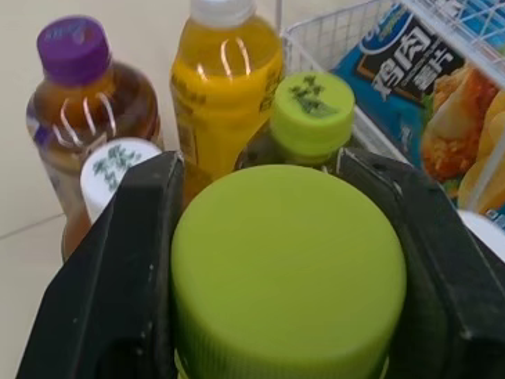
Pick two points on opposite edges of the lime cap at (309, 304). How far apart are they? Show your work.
Actual size ≈ 2.7 cm
Opposite edges: (176, 304), (403, 304)
Apparent size = 403 − 176 = 227 px
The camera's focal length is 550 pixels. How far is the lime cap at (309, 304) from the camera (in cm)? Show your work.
Depth = focal length × actual size ÷ apparent size = 550 × 2.7 ÷ 227 = 6.5 cm
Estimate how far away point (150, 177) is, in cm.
8.1
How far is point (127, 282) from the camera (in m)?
0.061
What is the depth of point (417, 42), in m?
0.317
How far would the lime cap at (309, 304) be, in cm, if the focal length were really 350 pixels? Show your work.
Depth = focal length × actual size ÷ apparent size = 350 × 2.7 ÷ 227 = 4.2 cm
